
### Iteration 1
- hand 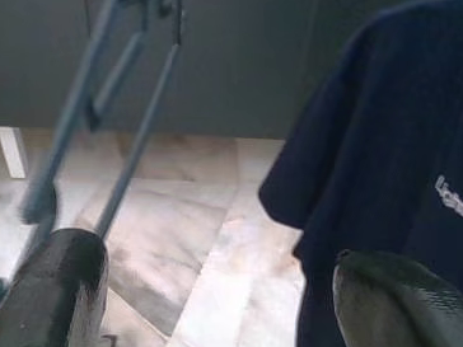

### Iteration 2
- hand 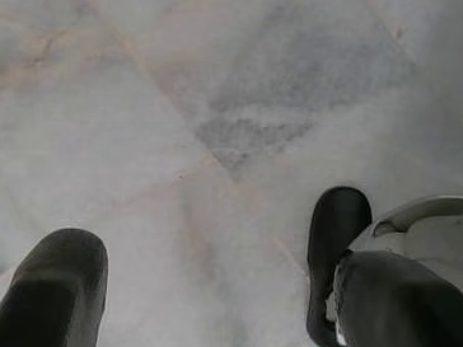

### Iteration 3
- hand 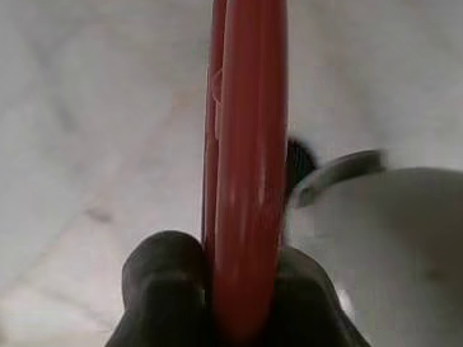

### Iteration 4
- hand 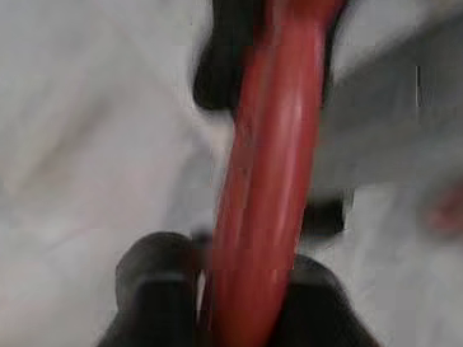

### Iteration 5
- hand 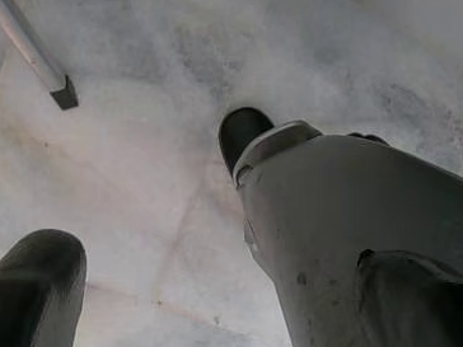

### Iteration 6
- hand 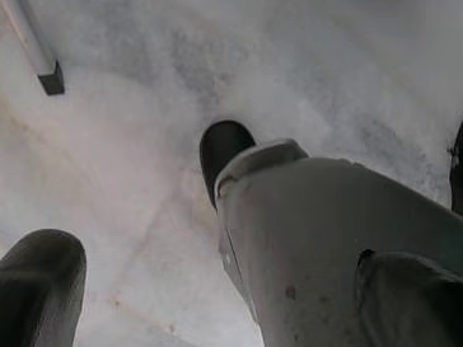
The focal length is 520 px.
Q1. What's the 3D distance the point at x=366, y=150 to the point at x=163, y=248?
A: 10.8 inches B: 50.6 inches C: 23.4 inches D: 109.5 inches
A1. A: 10.8 inches

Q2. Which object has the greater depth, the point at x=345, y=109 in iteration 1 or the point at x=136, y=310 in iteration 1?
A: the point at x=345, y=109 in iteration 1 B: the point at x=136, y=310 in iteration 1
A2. B: the point at x=136, y=310 in iteration 1

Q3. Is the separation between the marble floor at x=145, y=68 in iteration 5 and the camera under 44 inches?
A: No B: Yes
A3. B: Yes

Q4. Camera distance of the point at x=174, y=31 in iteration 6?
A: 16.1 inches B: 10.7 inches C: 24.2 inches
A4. C: 24.2 inches

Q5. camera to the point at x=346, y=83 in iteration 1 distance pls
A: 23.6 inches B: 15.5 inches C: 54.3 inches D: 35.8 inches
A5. B: 15.5 inches

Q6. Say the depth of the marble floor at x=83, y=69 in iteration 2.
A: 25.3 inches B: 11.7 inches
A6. A: 25.3 inches

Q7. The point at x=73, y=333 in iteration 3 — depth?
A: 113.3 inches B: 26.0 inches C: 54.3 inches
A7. B: 26.0 inches

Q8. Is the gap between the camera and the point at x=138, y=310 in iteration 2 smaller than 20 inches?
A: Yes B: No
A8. B: No

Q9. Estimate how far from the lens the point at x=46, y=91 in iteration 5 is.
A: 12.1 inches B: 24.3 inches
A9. B: 24.3 inches

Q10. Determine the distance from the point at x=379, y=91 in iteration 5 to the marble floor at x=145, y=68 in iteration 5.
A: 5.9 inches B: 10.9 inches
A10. B: 10.9 inches

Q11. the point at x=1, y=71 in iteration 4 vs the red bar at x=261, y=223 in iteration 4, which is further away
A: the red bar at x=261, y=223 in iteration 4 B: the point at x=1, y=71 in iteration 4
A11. B: the point at x=1, y=71 in iteration 4

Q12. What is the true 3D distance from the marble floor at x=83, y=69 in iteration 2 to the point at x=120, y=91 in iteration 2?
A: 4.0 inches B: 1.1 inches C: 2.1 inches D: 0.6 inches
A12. C: 2.1 inches

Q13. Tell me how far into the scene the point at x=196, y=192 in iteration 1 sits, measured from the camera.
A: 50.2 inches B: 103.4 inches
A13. A: 50.2 inches

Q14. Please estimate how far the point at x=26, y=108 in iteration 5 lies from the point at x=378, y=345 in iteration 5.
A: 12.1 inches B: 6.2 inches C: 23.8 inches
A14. C: 23.8 inches

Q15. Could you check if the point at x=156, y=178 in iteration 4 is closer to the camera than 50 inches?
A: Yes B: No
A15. A: Yes

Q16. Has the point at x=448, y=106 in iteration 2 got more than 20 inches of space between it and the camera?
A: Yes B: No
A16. A: Yes

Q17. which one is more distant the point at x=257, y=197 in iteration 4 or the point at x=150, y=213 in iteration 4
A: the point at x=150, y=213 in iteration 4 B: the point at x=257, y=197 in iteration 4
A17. A: the point at x=150, y=213 in iteration 4

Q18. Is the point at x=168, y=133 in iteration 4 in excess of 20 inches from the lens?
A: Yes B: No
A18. A: Yes

